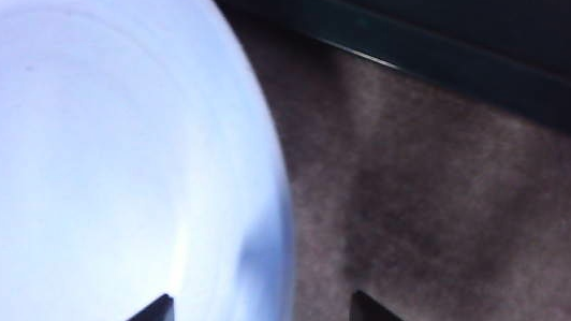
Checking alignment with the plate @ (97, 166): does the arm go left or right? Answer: left
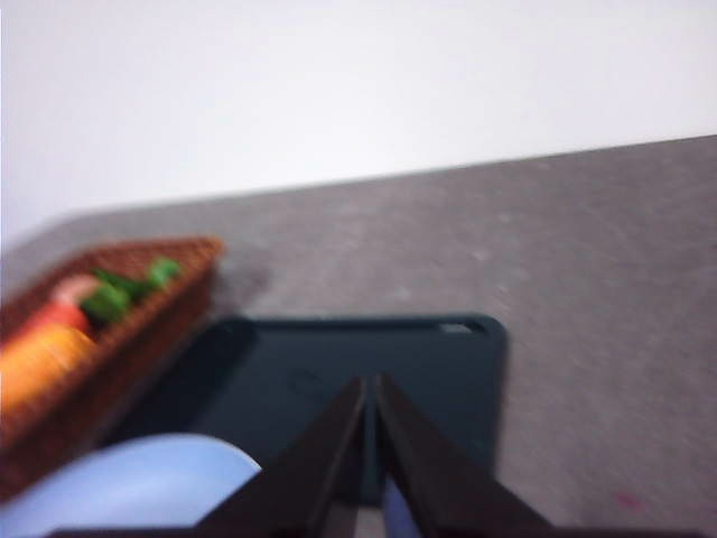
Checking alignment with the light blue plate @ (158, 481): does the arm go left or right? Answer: left
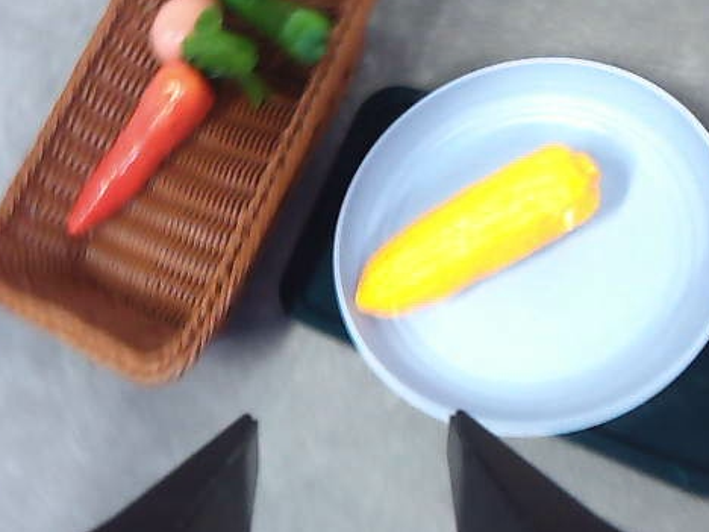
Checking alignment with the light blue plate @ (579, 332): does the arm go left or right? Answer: right
